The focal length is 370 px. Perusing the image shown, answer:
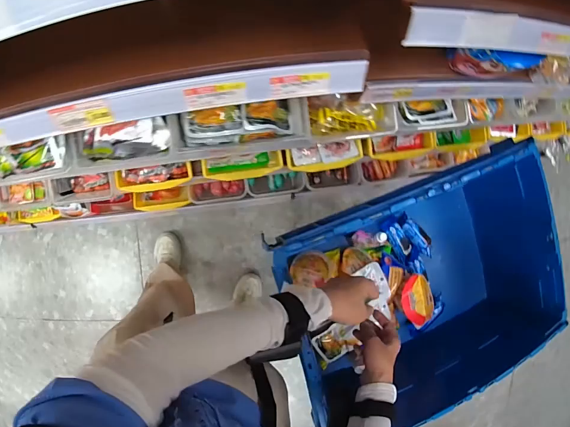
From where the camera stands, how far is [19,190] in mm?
706

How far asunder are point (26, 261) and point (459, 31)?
1505mm

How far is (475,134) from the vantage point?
2.718 ft

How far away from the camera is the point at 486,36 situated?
0.975 ft

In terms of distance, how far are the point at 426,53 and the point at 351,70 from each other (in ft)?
0.494

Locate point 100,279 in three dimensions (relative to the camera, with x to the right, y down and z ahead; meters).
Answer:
(-0.664, 0.254, 1.206)

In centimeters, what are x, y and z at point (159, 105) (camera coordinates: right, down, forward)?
(-12.9, -11.4, 35.5)

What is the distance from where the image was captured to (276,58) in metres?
0.345

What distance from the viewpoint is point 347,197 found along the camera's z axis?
131.5cm

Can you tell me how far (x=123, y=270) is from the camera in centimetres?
121.9

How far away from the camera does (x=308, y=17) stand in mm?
373

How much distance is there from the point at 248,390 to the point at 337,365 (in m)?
0.389

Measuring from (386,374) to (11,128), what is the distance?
0.599 metres

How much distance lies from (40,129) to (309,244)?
15.87 inches

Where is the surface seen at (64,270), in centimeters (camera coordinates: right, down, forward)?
(-82.0, 23.2, 119.1)

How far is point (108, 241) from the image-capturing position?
122.6 cm

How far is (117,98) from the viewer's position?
337 mm
